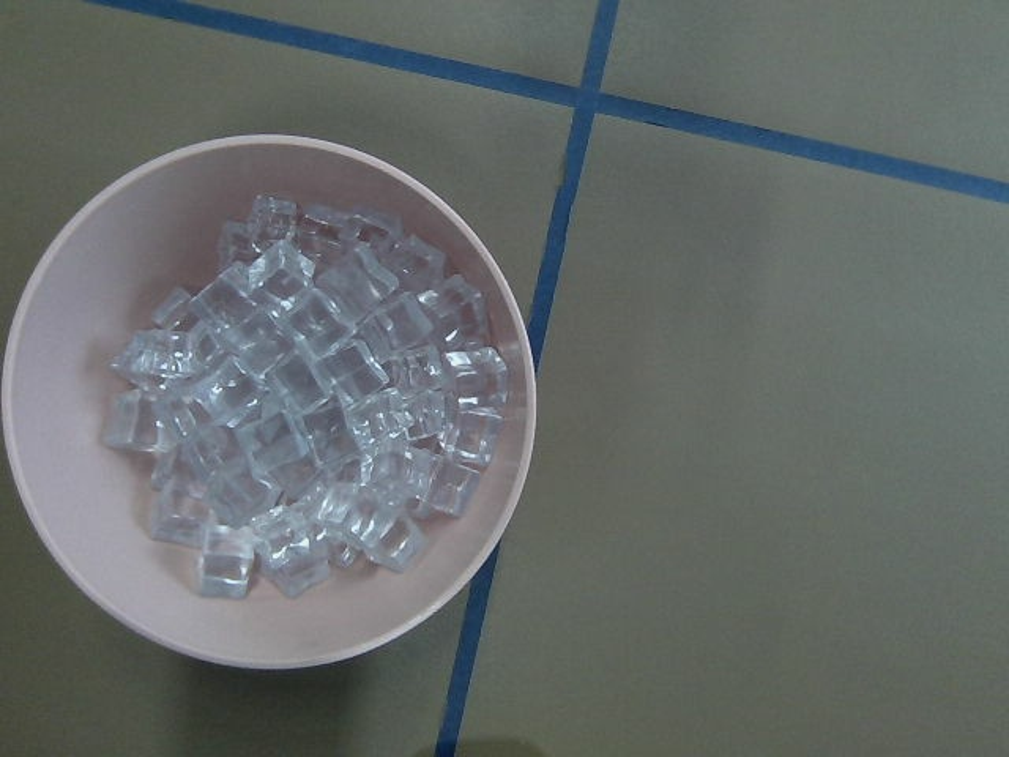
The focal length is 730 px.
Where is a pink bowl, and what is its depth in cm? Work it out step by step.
Position in the image: (142, 240)
Endpoints: (268, 136), (268, 667)
Span in the image = 667 − 136 = 531 px
Real span ≈ 19.9 cm
Distance = focal length × real span ÷ span in the image = 730 × 19.9 ÷ 531 = 27.4 cm
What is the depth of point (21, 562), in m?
0.37
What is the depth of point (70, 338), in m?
0.30
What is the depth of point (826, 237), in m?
0.37
